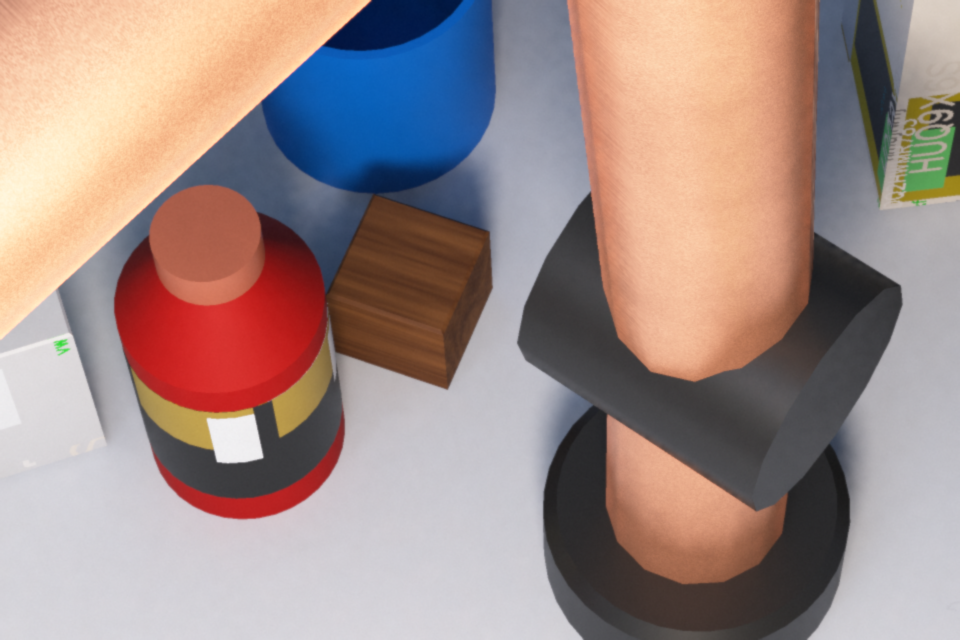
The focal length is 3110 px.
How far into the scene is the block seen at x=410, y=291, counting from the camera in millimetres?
918
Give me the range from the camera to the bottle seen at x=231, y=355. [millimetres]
847
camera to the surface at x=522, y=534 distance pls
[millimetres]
921
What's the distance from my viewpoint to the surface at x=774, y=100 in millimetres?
636
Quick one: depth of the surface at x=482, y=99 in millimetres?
969
